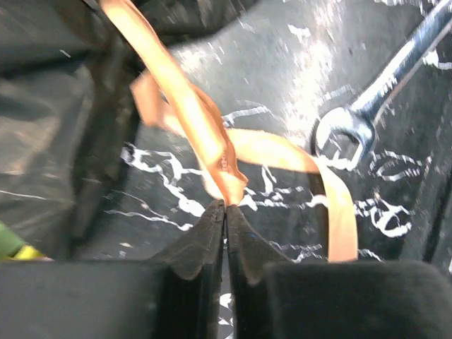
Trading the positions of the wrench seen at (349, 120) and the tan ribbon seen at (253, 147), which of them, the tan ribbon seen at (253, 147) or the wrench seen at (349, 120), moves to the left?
the wrench

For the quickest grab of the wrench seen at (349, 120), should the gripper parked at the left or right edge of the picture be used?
right

